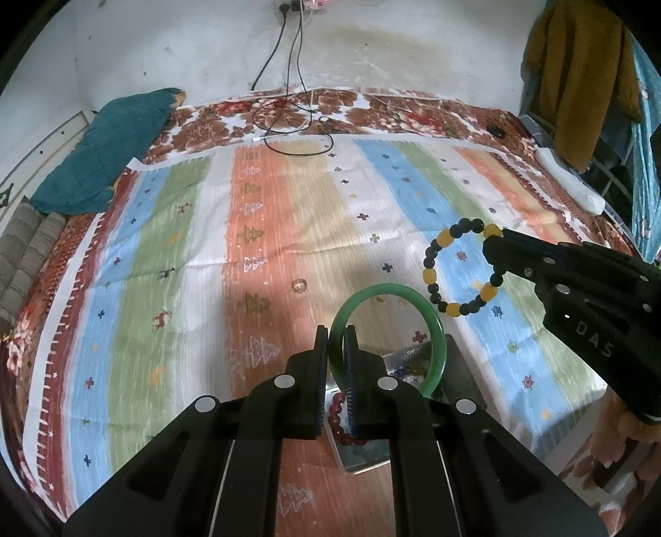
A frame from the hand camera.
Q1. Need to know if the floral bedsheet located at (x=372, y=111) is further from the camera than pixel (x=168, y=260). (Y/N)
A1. Y.

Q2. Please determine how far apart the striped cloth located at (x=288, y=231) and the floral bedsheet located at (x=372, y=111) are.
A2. 0.646 metres.

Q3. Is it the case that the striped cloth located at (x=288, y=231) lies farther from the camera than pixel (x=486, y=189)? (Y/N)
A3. N.

